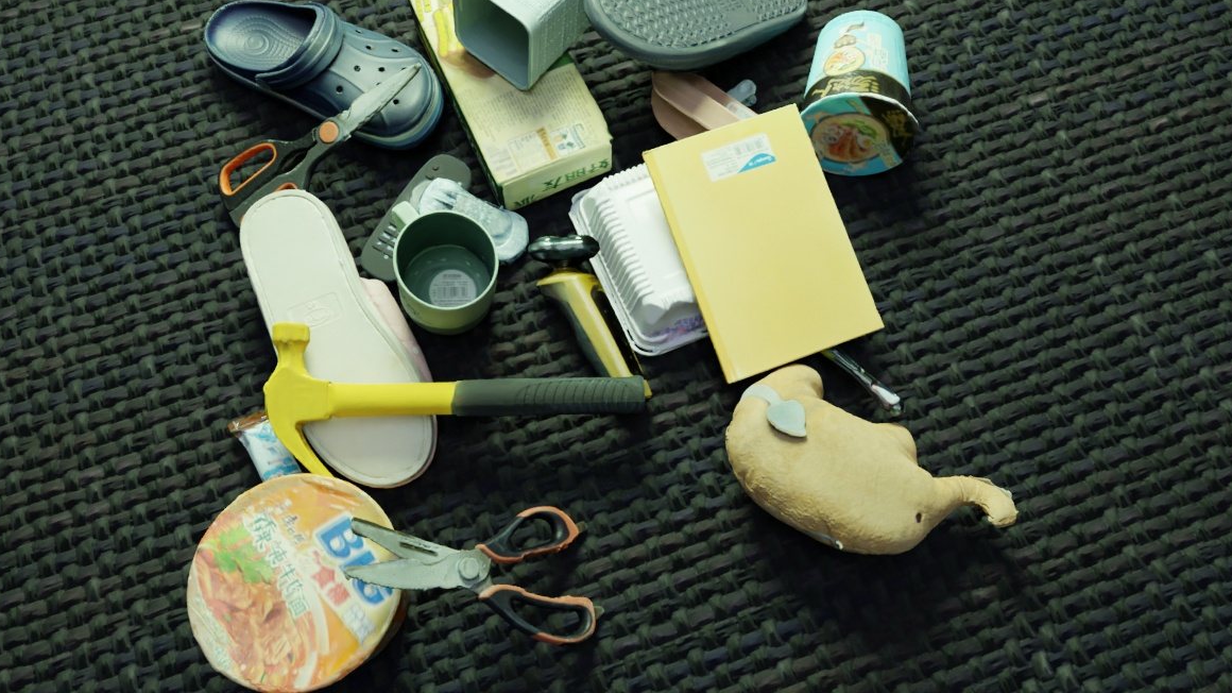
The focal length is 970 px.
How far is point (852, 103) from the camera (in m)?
0.833
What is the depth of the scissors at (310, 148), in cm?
87.0
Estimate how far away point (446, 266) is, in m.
0.775
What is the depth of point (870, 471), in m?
0.726
